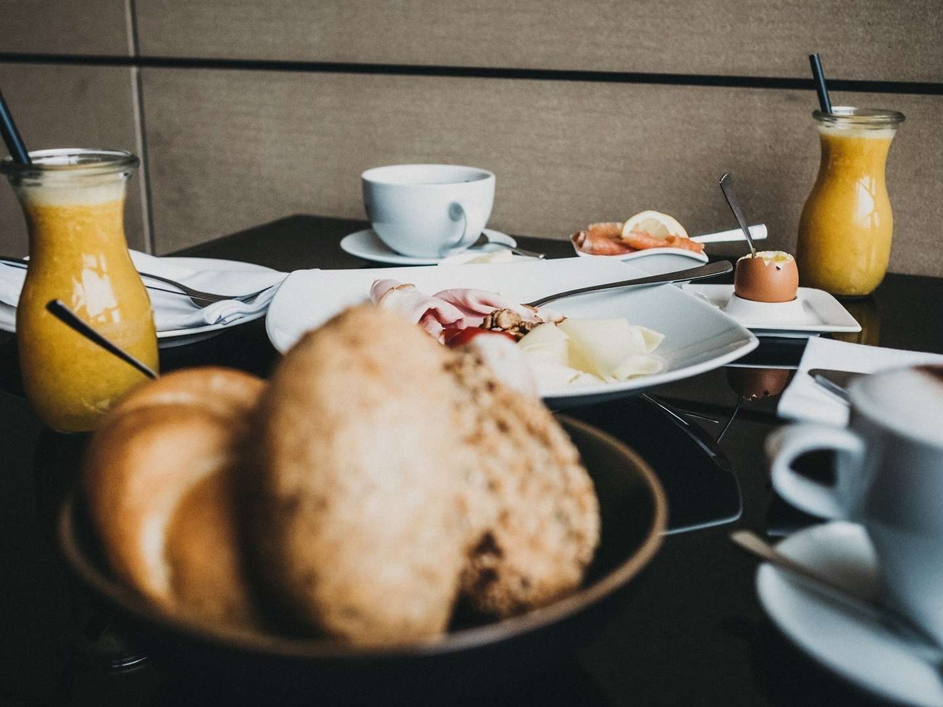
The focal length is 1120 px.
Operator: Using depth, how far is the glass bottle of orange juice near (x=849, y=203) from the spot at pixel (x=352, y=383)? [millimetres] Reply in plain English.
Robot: My estimate is 566 millimetres.
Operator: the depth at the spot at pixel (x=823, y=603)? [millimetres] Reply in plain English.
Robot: Close to 429 millimetres.
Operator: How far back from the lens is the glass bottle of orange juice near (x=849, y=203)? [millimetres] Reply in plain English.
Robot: It's roughly 836 millimetres from the lens.
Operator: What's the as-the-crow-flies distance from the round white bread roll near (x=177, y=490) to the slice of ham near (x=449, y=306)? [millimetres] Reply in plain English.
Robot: 292 millimetres
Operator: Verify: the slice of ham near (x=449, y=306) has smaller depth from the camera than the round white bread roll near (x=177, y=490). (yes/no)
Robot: no
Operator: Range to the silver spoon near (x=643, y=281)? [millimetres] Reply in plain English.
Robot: Somewhere near 718 millimetres.
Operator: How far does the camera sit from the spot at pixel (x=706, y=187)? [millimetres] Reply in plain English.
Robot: 1057 millimetres from the camera.
